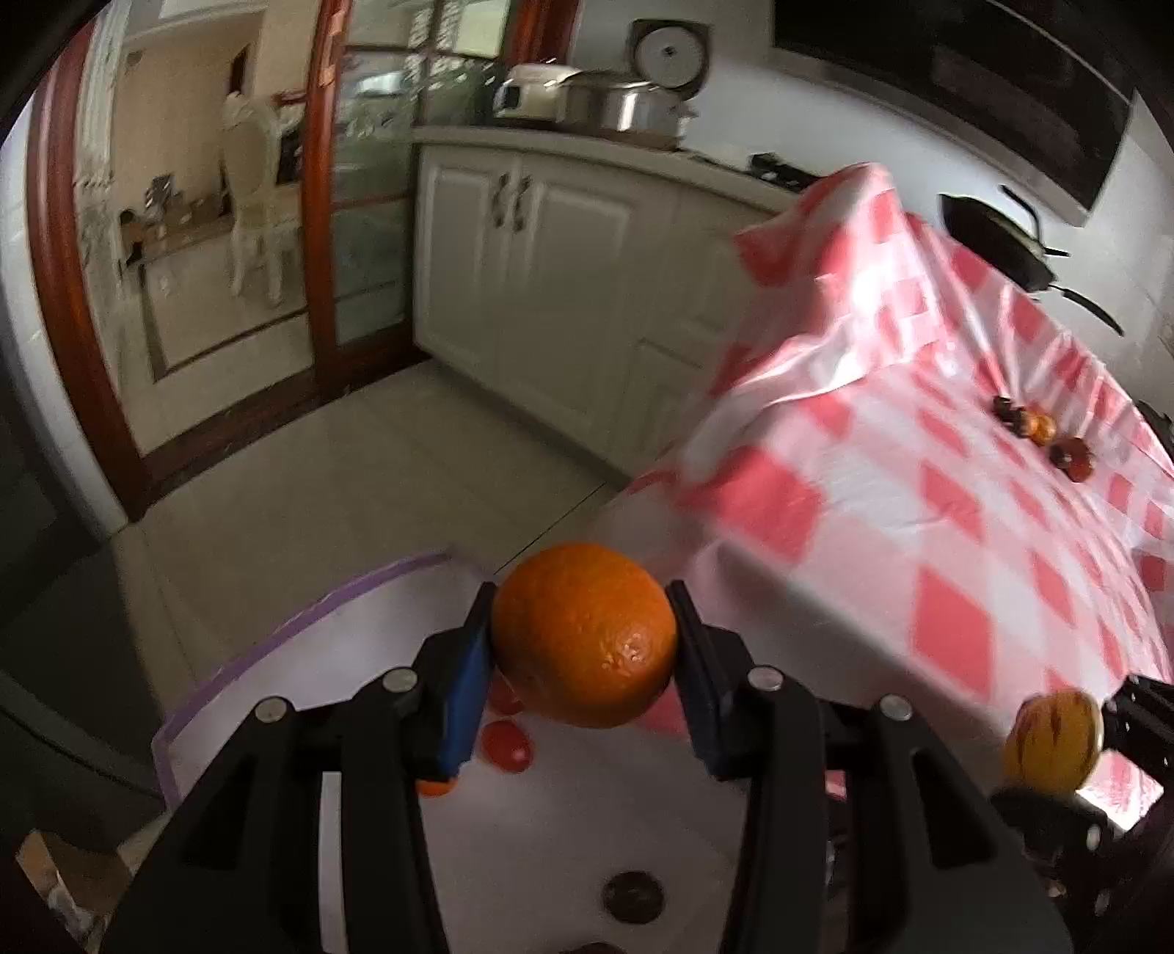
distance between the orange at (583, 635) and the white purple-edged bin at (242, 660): 21.7 cm
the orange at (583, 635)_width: 4.2 cm
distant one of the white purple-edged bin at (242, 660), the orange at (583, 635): the white purple-edged bin
